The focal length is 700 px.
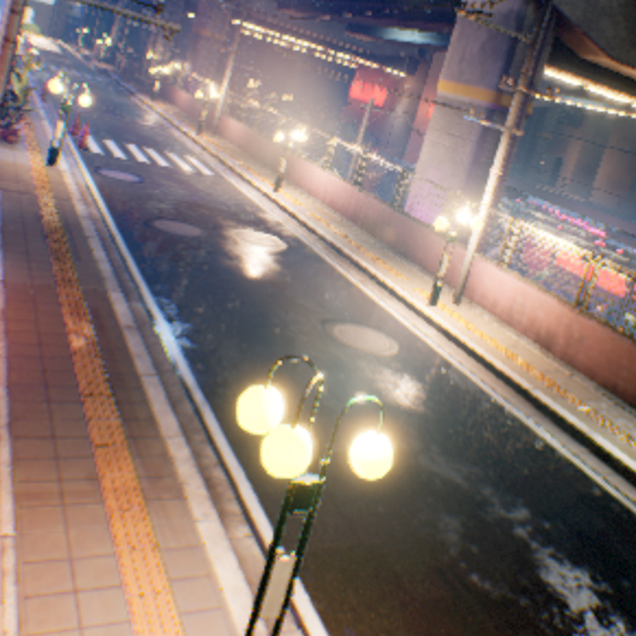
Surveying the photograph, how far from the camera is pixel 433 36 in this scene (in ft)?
124

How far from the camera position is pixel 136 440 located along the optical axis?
306 inches

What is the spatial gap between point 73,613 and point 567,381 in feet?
31.7

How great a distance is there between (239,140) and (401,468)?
2536cm

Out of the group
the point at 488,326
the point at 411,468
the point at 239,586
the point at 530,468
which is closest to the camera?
the point at 239,586

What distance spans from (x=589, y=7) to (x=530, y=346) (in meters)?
10.4

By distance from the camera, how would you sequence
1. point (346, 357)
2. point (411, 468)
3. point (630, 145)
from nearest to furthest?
1. point (411, 468)
2. point (346, 357)
3. point (630, 145)

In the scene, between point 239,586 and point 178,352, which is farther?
point 178,352

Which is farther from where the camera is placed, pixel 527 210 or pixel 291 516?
pixel 527 210

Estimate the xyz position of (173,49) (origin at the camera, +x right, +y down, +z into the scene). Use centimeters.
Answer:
(-1131, -2142, 5376)

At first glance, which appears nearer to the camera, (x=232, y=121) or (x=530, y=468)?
(x=530, y=468)

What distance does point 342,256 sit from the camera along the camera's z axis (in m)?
18.2

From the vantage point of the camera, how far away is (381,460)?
4.60 metres

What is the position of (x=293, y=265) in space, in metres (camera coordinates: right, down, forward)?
(-0.48, -1.32, 16.32)

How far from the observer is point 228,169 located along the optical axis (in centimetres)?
2663

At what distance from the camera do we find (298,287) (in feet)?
48.6

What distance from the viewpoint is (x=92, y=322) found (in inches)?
400

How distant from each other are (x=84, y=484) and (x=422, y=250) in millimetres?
12831

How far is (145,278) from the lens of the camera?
13.0m

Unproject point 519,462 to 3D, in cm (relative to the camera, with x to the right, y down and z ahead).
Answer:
(280, 189, 990)

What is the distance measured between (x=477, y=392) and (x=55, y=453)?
6912 millimetres

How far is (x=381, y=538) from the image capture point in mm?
7593

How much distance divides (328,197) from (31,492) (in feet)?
58.6
